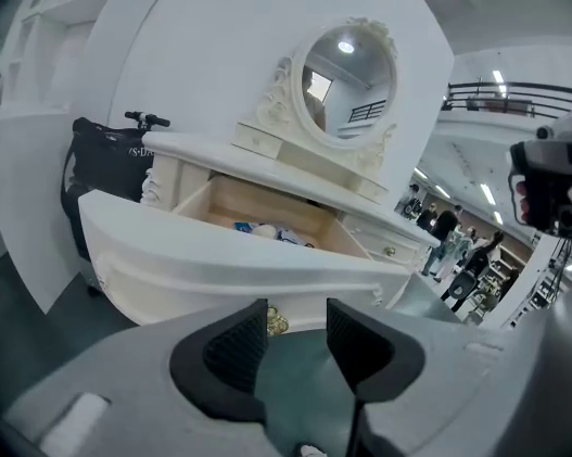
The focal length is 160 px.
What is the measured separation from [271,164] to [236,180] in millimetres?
129

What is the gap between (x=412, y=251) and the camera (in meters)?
0.479

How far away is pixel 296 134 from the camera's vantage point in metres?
0.628

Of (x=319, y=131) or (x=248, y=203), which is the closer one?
(x=248, y=203)

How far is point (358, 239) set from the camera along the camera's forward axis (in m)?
0.443

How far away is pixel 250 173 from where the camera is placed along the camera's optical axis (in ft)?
0.964

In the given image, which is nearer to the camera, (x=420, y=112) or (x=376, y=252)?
(x=376, y=252)

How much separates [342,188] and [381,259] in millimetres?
326

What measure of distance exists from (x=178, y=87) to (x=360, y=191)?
36.08 inches

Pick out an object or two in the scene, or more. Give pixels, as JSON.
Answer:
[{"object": "brass knob", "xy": [276, 324]}]

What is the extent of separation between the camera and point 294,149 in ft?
1.901

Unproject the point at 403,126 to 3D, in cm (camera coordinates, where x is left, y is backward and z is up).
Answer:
(-61.1, -64.5, 54.2)

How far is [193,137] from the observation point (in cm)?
41.4

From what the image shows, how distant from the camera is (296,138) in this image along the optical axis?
637 mm

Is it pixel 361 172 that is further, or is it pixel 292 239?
pixel 361 172

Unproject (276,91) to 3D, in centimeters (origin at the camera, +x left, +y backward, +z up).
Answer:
(5.1, -53.5, 54.3)

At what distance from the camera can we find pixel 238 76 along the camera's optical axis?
50.3 cm

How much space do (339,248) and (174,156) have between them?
1.296ft
